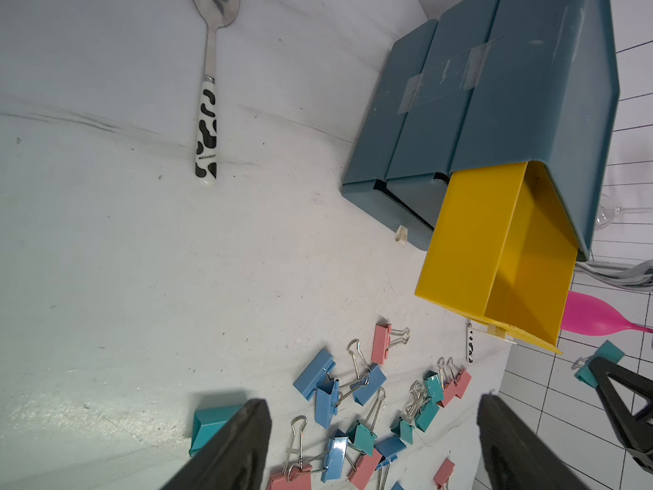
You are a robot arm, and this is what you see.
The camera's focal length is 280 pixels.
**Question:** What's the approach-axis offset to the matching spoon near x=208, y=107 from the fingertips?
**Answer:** Moving straight along its axis, the tool tip reaches the level of the matching spoon near x=208, y=107 after 20 cm.

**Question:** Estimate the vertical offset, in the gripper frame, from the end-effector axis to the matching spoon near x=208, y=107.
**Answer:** For the arm to point straight at the matching spoon near x=208, y=107, its up/down shift in the tool frame is 8 cm up.

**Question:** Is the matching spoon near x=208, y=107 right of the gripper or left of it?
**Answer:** Relative to my fingers, the matching spoon near x=208, y=107 is on my left.

